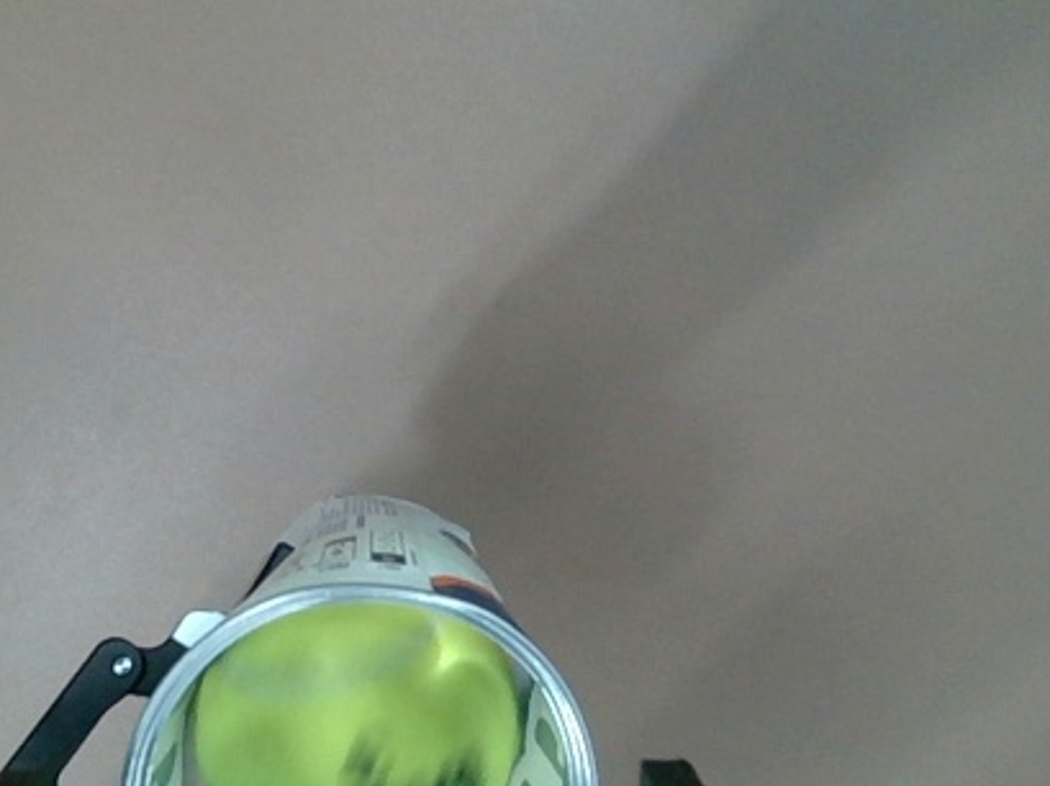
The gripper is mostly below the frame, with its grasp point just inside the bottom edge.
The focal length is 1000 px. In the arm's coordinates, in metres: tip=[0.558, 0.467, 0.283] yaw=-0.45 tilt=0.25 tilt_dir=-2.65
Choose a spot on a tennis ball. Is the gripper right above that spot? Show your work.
Tennis ball: pixel (352, 725)
Spot straight below the gripper: (393, 634)
Offset right in the picture ≈ -0.008 m
Offset up in the picture ≈ -0.017 m
Picture right, in the arm's axes = (cos(yaw), sin(yaw)) = (cos(-0.45), sin(-0.45)) = (0.900, -0.435)
Picture up, in the arm's axes = (-sin(yaw), cos(yaw)) = (0.435, 0.900)
Move = offset right * picture right + offset up * picture up = -0.008 * (0.900, -0.435) + (-0.017) * (0.435, 0.900) = (-0.015, -0.012) m
Goal = tip + move = (0.558, 0.467) + (-0.015, -0.012) = (0.543, 0.455) m
Length of the move = sqrt((-0.015)^2 + (-0.012)^2) = 0.019 m
Lined up (within 0.02 m)? 0.019 < 0.02, so yes
